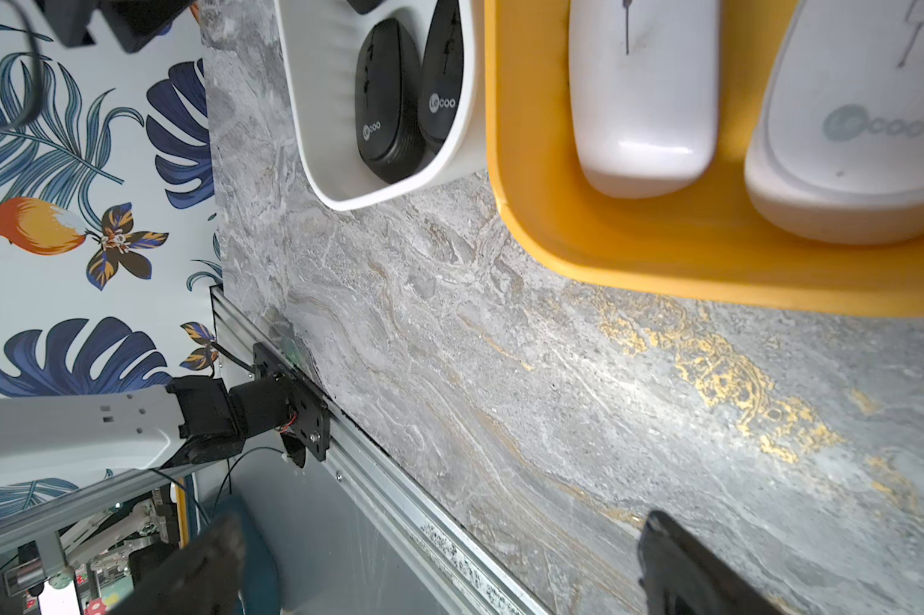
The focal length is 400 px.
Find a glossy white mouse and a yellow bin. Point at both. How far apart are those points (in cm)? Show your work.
Glossy white mouse: pixel (645, 0), depth ≈ 14.5 cm
Yellow bin: pixel (689, 243), depth ≈ 16.3 cm
Difference across the image ≈ 8.3 cm
Depth difference = 16.3 − 14.5 = 1.8 cm
Distance = √(difference across the image² + depth difference²) = √(8.3² + 1.8²) = 8.5 cm
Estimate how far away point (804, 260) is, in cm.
13.0
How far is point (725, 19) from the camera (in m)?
0.155
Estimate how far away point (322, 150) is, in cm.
27.4
